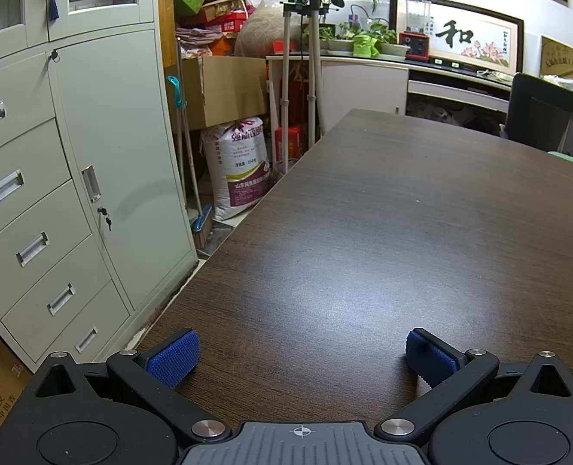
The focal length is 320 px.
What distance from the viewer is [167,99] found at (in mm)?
1075

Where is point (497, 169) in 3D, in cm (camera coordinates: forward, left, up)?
(34.4, -27.0, 8.7)

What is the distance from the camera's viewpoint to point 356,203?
26.6 centimetres

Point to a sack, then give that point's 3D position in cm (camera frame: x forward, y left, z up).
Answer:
[241, 165], at (153.3, 22.2, 32.9)

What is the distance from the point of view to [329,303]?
0.570 feet

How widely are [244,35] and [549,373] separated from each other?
1.930 meters

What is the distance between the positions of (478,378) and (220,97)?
4.818 feet

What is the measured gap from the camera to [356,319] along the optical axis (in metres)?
0.164

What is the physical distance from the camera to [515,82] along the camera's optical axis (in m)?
0.967

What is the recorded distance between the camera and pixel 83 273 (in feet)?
2.603

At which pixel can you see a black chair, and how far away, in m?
(550, 113), 0.933 m

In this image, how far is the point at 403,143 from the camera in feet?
1.334

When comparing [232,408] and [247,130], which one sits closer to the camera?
[232,408]

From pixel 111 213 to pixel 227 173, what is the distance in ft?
2.448

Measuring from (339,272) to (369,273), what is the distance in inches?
0.74

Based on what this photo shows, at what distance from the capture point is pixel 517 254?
0.663 feet

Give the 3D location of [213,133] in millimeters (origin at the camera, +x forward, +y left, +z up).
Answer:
(1459, 353, 479)

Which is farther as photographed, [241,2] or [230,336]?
[241,2]

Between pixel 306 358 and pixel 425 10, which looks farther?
pixel 425 10
